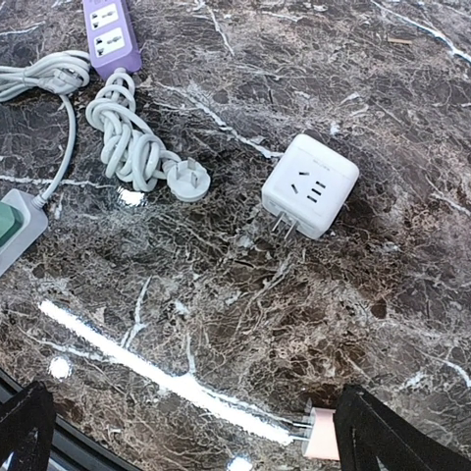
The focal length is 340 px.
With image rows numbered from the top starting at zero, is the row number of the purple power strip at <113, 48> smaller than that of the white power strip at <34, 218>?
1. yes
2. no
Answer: 1.
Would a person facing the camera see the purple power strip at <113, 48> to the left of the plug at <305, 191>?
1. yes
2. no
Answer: 2.
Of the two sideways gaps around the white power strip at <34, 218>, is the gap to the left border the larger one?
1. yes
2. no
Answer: 2.
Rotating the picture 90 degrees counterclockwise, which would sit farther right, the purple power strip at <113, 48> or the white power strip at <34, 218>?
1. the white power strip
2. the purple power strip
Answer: 1.
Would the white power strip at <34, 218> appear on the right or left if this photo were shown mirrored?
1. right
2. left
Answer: 1.
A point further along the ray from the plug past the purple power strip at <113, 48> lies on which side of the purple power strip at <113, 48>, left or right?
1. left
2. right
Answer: 1.
